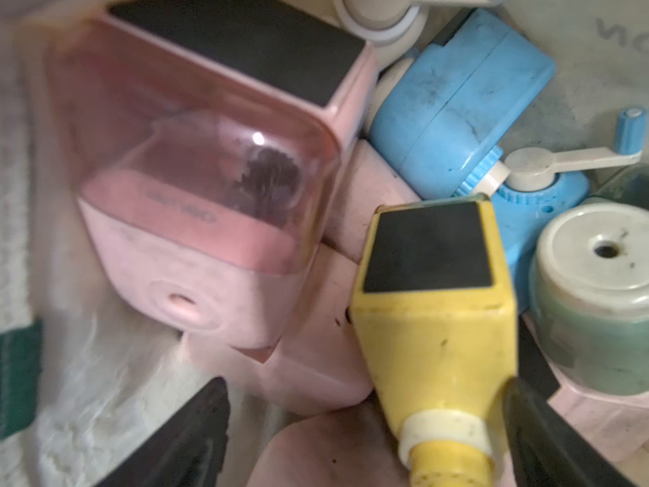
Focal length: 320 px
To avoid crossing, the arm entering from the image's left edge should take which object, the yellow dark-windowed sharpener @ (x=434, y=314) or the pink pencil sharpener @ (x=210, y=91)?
The pink pencil sharpener.

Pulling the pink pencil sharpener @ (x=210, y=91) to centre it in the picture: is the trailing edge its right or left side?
Left.

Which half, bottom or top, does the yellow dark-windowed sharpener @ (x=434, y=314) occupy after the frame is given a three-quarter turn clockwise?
Top.

